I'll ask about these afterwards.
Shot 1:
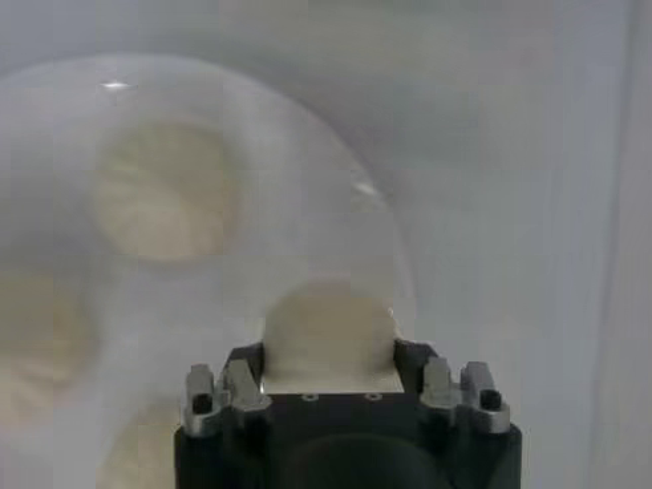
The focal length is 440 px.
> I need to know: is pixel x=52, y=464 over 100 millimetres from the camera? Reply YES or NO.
YES
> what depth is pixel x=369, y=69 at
approx. 306 millimetres
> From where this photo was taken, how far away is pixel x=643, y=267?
approx. 398 millimetres
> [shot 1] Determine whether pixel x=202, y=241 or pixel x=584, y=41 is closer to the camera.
pixel x=202, y=241
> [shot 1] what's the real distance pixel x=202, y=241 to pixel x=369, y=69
approx. 164 millimetres
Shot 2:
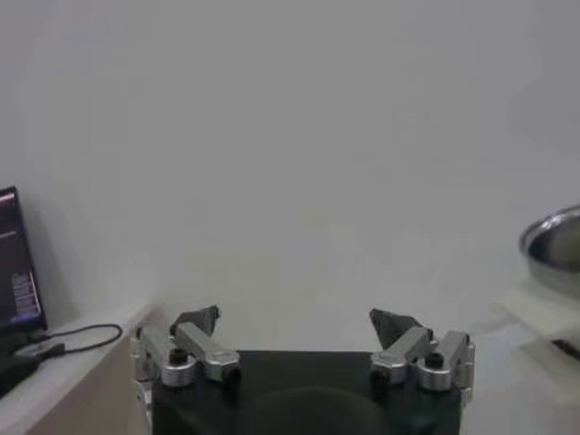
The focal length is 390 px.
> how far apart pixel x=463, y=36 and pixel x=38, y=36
approx. 680 millimetres
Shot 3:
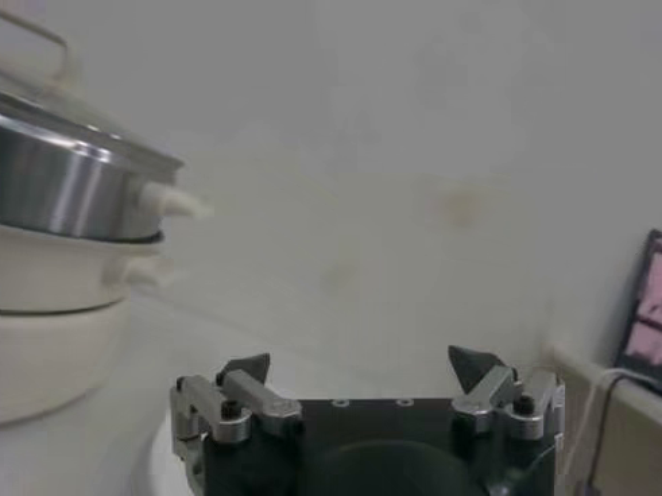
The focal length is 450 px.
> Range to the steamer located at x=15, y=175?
approx. 264 millimetres
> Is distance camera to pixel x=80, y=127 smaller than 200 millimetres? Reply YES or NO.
NO
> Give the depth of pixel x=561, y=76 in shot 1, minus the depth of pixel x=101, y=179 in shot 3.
60 millimetres
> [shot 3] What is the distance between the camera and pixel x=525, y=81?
approx. 716 millimetres
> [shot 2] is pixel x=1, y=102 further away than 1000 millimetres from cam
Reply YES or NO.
NO
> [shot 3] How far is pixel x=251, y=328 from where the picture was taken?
approx. 718 millimetres
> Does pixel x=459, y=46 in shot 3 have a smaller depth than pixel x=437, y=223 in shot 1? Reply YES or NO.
NO
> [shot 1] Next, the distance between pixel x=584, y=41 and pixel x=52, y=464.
approx. 492 millimetres
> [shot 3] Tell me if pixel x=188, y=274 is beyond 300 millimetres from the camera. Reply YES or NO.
YES
